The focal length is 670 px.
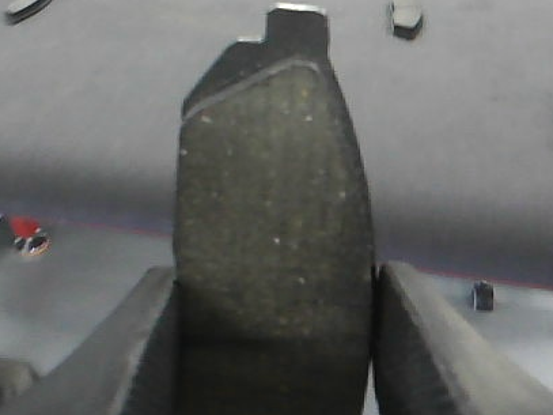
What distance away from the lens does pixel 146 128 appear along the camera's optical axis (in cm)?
64.5

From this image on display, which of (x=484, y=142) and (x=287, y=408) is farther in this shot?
(x=484, y=142)

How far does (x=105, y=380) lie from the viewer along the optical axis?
82mm

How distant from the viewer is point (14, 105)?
27.29 inches

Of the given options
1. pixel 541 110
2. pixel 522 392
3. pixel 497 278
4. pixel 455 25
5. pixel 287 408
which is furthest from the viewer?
pixel 455 25

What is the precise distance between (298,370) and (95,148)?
549 mm

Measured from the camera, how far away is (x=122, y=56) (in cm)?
75.7

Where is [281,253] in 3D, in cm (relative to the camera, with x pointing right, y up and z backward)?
(0.1, -0.8, -11.5)

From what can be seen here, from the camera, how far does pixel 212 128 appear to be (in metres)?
0.116

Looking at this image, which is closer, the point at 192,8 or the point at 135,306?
the point at 135,306

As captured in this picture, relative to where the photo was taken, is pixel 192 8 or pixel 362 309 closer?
pixel 362 309

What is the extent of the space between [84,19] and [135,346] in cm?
82.3

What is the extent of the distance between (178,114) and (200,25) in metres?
0.201

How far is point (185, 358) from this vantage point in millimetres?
120

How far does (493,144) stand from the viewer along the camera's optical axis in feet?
1.945

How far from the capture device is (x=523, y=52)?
2.342ft

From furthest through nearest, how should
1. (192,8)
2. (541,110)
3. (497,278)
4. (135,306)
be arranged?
(192,8), (541,110), (497,278), (135,306)

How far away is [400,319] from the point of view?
102 millimetres

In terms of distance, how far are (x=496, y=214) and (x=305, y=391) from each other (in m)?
0.456

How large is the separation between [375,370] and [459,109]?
550mm

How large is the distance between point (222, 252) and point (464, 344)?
44mm

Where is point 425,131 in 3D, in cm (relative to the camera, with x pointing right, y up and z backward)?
(13.8, 7.0, -61.4)

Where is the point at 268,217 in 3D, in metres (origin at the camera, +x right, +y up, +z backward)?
(-0.001, -0.002, -0.115)
